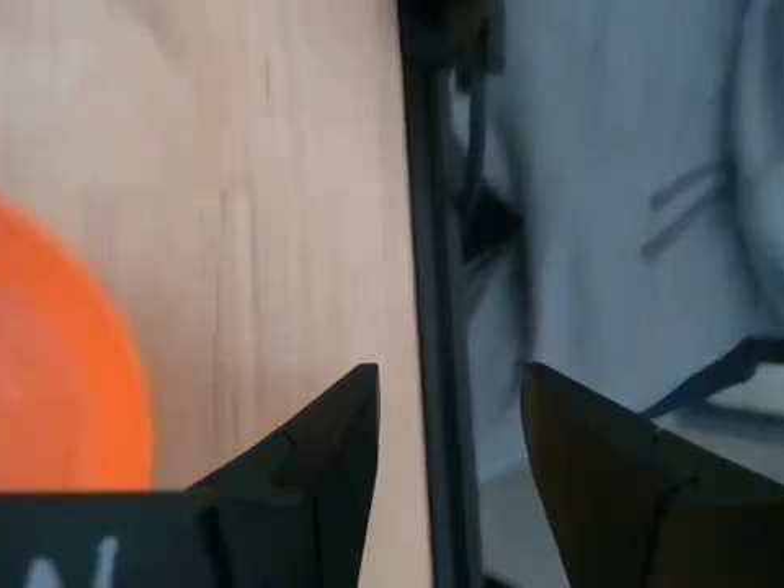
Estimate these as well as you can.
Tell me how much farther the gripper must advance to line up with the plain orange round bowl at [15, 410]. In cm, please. 2.1 cm
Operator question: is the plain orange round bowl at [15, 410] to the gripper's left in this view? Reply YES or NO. YES
